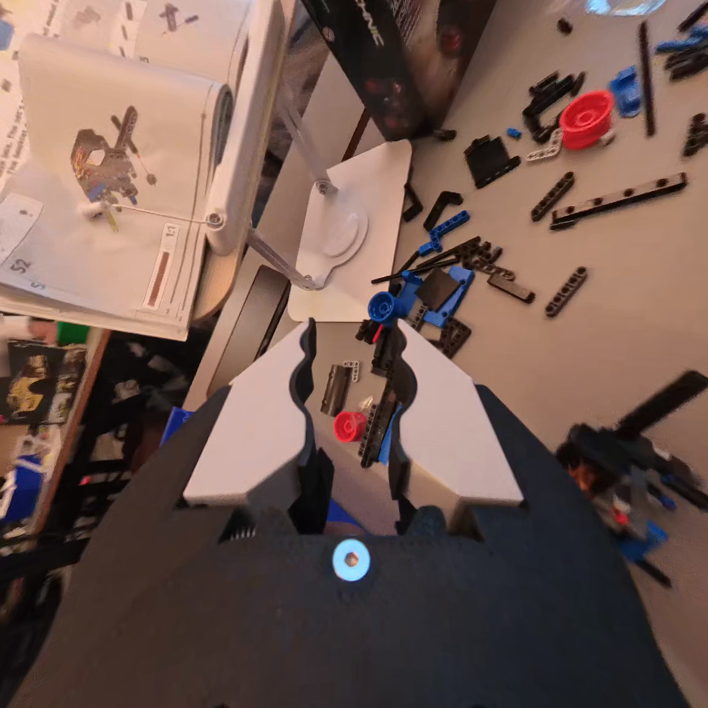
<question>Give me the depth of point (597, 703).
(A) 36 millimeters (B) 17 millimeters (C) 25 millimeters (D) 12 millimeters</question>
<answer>A</answer>
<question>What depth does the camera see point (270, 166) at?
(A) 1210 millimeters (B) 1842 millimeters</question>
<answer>B</answer>
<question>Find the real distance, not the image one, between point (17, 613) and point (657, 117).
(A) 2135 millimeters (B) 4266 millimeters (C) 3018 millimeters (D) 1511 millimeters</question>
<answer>C</answer>
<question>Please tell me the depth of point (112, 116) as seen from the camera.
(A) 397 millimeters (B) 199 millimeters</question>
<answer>B</answer>
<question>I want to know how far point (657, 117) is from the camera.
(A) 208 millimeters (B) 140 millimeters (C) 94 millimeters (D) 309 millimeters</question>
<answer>A</answer>
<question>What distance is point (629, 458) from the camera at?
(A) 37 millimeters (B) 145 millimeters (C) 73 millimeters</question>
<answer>B</answer>
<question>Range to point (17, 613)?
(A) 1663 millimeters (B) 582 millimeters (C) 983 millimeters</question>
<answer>A</answer>
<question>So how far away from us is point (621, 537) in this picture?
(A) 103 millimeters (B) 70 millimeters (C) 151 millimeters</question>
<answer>C</answer>
